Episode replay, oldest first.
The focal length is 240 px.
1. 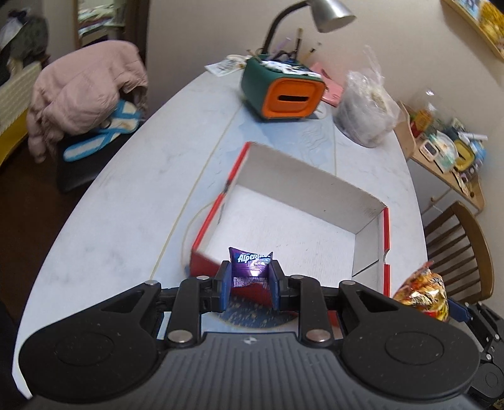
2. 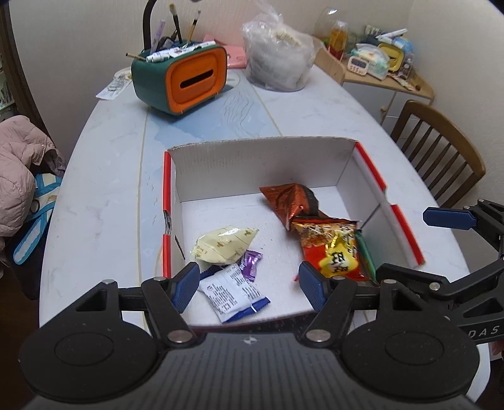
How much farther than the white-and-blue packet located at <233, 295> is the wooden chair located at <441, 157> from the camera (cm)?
47.6 cm

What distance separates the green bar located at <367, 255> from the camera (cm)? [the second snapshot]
27.9 cm

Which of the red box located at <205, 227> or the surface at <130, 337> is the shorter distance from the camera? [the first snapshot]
the surface at <130, 337>

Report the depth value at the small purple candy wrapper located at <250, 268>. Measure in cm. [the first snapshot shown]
15.1 cm

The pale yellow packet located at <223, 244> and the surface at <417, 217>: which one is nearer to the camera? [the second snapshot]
the pale yellow packet located at <223, 244>

